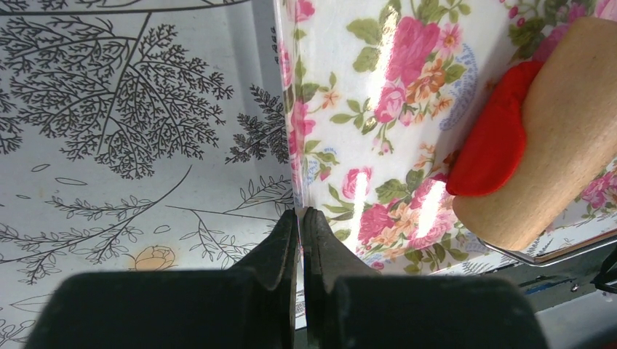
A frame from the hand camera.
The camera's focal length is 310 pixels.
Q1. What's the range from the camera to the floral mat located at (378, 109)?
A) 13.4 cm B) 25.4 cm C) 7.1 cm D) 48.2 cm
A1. A

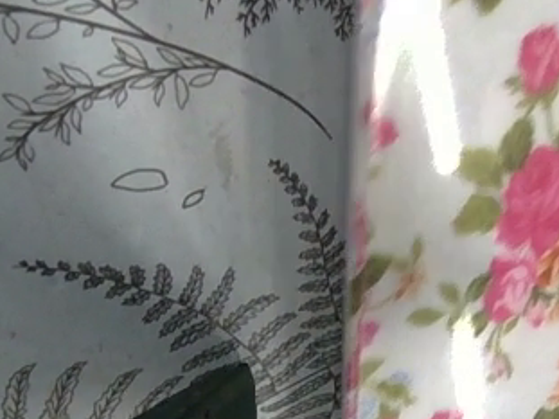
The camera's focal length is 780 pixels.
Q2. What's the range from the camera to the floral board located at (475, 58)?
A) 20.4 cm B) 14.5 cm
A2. B

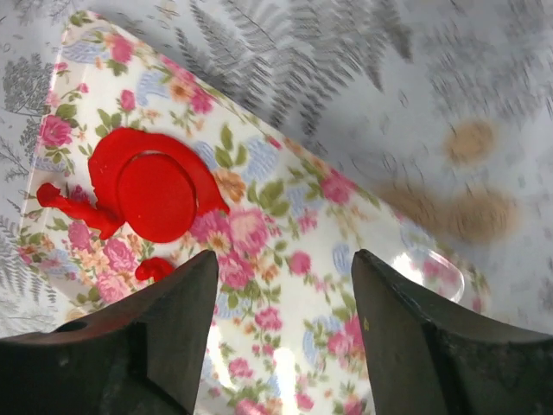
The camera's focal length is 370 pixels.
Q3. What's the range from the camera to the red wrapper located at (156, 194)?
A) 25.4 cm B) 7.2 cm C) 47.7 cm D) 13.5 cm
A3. A

